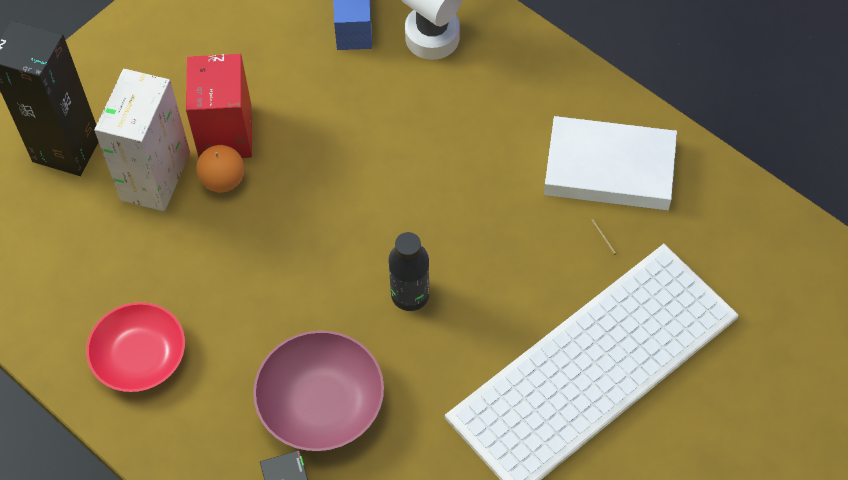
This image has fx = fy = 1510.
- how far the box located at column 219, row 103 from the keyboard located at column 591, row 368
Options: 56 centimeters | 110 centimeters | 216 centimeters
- 56 centimeters
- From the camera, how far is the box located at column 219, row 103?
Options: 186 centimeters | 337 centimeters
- 186 centimeters
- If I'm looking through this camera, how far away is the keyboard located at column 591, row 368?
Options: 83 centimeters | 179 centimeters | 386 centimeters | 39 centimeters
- 179 centimeters
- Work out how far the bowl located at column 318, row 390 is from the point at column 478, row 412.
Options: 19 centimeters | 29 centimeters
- 19 centimeters
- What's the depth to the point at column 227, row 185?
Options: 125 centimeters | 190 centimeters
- 190 centimeters
